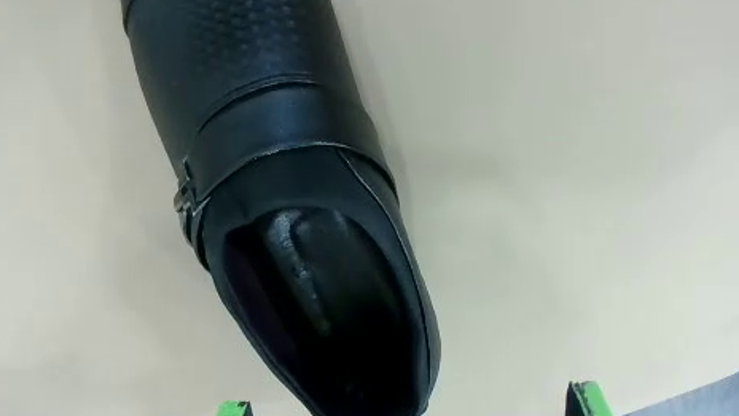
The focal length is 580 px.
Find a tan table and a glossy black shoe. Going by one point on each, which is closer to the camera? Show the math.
Tan table: pixel (574, 113), depth ~ 26.8 cm
Glossy black shoe: pixel (274, 145), depth ~ 17.1 cm
Depths: 17.1 < 26.8
Closer to the camera: glossy black shoe
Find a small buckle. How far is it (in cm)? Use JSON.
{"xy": [183, 209], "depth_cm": 19.2}
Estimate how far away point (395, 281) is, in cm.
19.0
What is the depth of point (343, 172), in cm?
17.4
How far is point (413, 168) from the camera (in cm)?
27.3
